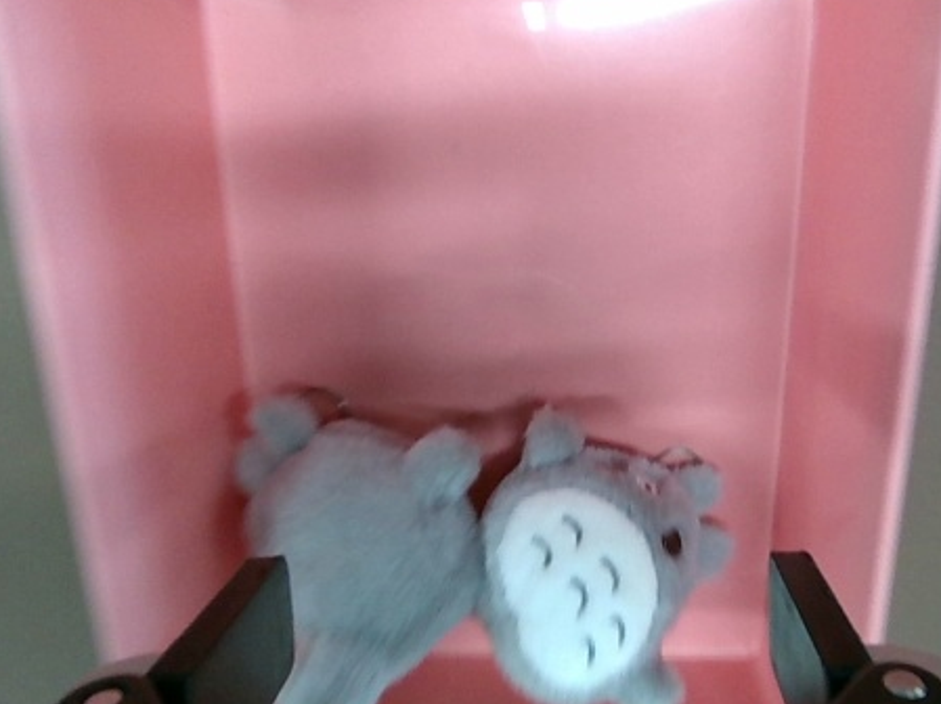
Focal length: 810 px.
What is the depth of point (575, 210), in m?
0.306
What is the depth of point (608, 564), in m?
0.280
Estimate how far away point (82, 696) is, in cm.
10.3
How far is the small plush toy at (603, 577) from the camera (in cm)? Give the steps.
True span ≈ 7.6 cm
Edges: (482, 537), (681, 603)
Span in pixels = √((681 − 482)² + (603 − 537)²) = 210 px
Depth = focal length × true span / span in pixels = 810 × 7.6 / 210 = 29.3 cm
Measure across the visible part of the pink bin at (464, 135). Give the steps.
True span ≈ 24.3 cm
Edges: (32, 317), (925, 317)
Span in pixels = 925 − 32 = 893 px
